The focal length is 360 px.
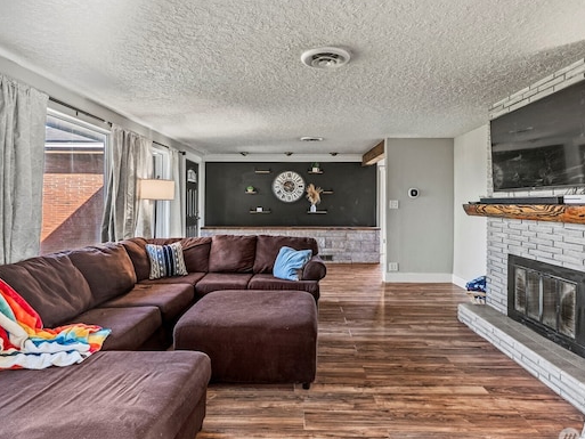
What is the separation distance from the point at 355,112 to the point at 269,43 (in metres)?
1.91

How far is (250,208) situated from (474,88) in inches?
213

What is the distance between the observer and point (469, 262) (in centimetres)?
498

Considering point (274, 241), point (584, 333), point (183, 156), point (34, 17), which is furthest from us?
point (183, 156)

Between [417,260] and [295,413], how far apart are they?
3994 millimetres

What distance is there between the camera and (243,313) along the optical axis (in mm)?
2569

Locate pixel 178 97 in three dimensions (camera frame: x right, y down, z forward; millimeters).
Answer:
(-1110, -1191, 3483)

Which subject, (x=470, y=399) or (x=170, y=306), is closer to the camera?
(x=470, y=399)

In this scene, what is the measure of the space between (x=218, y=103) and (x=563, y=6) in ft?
9.40

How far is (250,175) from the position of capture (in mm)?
7818

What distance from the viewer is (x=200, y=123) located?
15.2 ft

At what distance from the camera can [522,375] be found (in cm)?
254

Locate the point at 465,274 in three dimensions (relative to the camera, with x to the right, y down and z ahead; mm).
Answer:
(2477, 779, 5085)

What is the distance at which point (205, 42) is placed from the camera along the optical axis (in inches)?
89.8

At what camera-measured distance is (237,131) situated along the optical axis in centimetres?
515

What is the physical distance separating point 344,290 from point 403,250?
1.17m

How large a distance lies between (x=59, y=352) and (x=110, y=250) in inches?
64.8

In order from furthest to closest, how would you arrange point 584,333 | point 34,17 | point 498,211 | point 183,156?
1. point 183,156
2. point 498,211
3. point 584,333
4. point 34,17

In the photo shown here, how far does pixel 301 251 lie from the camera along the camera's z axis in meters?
4.02

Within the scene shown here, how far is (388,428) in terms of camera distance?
6.39 feet

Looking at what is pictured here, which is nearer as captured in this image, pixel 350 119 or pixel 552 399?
pixel 552 399

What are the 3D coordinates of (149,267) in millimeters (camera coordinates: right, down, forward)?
(-1490, 499, 3786)

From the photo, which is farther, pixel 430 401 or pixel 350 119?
pixel 350 119
